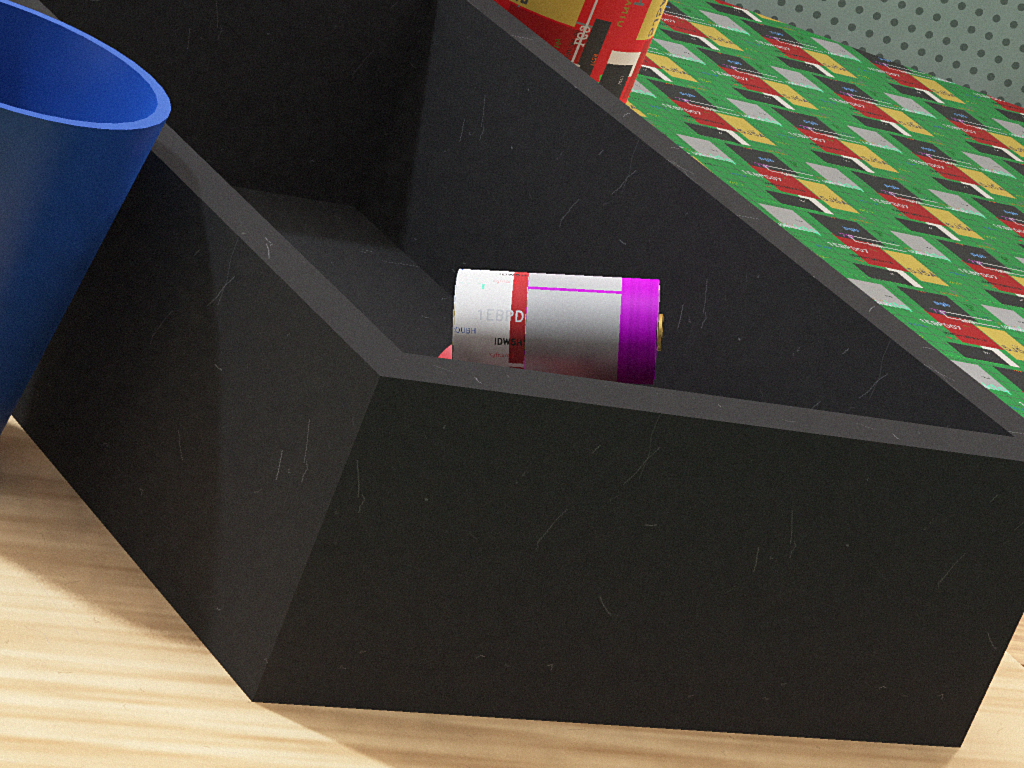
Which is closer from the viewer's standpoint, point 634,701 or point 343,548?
point 343,548

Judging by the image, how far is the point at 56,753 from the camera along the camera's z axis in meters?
0.684

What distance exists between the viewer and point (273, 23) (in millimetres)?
1013

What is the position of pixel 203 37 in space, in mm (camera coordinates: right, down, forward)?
(-85, -96, 1004)

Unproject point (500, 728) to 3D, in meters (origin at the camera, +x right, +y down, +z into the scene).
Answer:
(-0.002, 0.073, 0.770)

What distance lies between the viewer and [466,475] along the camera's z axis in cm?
73.7

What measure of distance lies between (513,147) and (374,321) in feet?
0.221

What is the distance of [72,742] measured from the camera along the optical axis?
0.691 meters

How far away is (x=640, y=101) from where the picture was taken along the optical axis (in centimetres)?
389.8

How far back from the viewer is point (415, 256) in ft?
3.383

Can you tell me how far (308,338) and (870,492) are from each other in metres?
0.140

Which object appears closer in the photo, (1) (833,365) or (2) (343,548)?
(2) (343,548)

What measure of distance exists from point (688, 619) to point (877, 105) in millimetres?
3563

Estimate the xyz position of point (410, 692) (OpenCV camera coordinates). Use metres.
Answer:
(-0.021, 0.064, 0.758)

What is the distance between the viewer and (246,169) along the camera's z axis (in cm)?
103.3

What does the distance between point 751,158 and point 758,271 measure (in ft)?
9.688

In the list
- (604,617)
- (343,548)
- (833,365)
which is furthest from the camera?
(833,365)

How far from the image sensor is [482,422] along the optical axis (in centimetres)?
73.2

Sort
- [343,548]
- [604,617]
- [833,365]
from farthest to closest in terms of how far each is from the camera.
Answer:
[833,365], [604,617], [343,548]

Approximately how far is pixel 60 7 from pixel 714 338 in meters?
0.201

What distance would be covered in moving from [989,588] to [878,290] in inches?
107.88

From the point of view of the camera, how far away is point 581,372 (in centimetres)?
89.2

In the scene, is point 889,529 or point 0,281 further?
point 889,529
